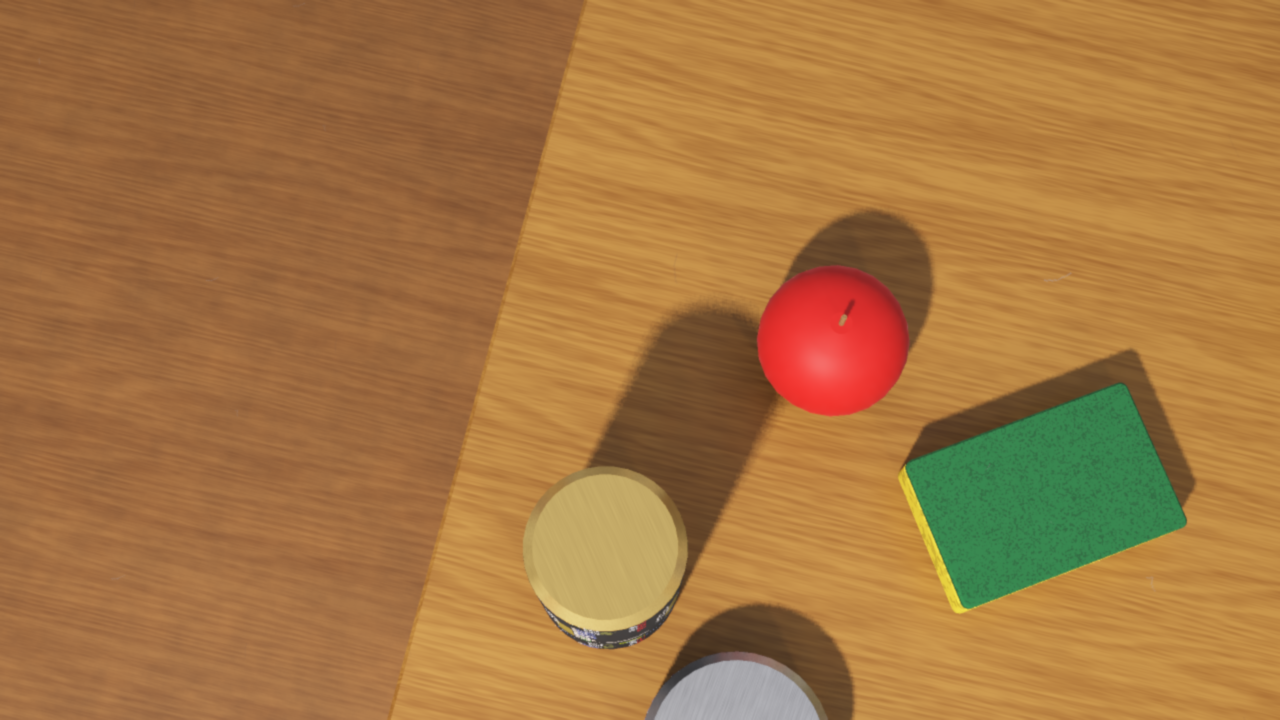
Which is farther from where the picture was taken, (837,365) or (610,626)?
(837,365)

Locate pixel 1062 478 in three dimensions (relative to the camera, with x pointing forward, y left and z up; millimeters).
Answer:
(765, -194, -54)

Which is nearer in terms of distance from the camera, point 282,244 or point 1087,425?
point 1087,425

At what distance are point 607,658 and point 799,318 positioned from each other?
0.18 metres

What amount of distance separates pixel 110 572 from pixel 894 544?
105.3 cm

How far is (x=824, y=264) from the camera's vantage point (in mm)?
817

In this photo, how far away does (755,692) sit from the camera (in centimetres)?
73.5

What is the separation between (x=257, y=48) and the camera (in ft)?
5.73

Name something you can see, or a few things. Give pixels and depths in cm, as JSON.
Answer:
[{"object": "sponge", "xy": [1040, 497], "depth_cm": 76.3}]

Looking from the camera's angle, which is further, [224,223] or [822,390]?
[224,223]

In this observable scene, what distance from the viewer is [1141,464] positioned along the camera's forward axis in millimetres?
767

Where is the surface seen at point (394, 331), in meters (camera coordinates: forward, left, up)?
(1.675, 0.246, 0.029)

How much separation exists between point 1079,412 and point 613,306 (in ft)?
0.74

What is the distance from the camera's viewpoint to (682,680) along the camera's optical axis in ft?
2.42

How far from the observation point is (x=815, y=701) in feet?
2.42

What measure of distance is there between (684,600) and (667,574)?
4.82 inches

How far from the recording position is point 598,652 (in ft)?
2.54

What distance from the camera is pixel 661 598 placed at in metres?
0.66
